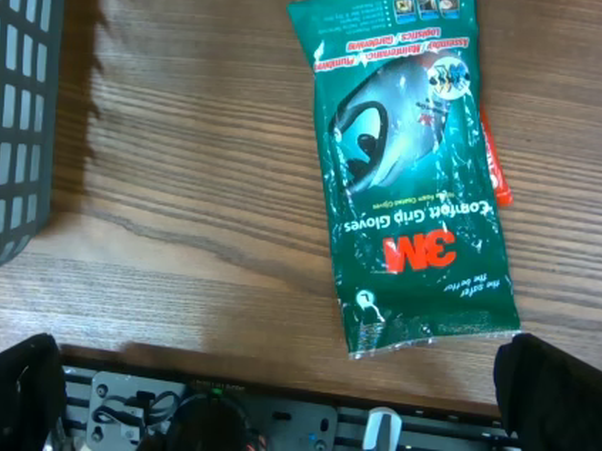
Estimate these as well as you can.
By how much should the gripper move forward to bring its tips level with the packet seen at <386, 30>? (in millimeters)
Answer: ~288 mm
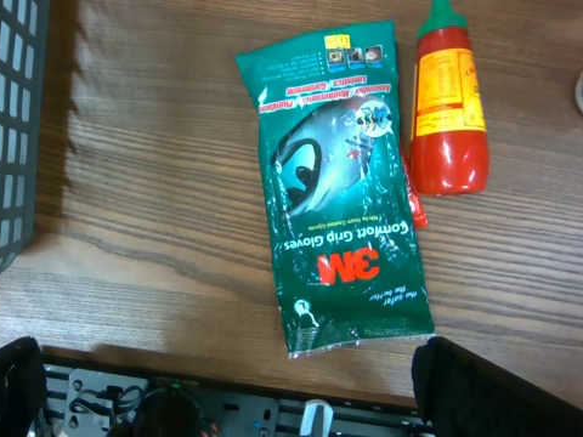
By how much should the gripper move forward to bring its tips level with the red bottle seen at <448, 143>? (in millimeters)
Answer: ~247 mm
